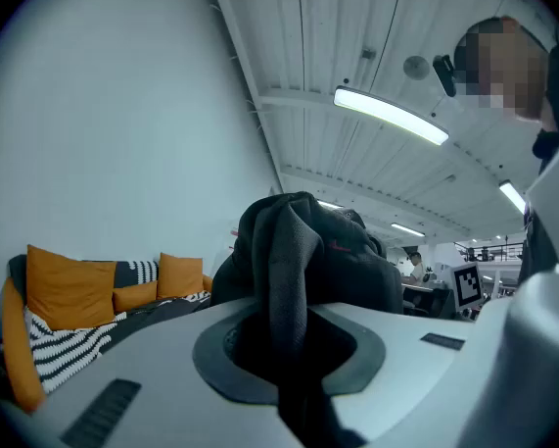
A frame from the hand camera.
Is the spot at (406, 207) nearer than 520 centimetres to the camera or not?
Yep.
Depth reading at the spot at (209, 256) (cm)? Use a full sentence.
The depth of the spot at (209, 256) is 188 centimetres.
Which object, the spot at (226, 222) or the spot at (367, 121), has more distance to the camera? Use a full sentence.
Comparing how far the spot at (226, 222) and the spot at (367, 121) are from the camera, the farther is the spot at (226, 222).
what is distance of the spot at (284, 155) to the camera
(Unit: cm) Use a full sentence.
The distance between the camera and the spot at (284, 155) comes out to 280 centimetres.
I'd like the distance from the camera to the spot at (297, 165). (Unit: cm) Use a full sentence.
Seen from the camera, the spot at (297, 165) lies at a depth of 301 centimetres.
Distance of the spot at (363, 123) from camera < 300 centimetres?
Yep.
